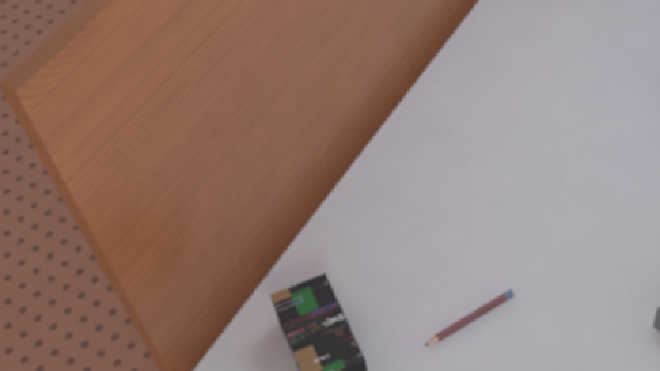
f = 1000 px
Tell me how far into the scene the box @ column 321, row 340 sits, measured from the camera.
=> roughly 1.15 meters
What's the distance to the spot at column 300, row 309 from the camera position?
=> roughly 1.18 meters
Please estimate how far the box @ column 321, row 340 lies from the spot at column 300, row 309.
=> roughly 0.05 meters
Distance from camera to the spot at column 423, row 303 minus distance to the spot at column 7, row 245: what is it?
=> roughly -1.07 meters
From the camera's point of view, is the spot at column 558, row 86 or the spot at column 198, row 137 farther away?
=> the spot at column 558, row 86
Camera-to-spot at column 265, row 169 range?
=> roughly 1.24 meters
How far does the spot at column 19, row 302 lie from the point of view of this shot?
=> roughly 2.20 meters
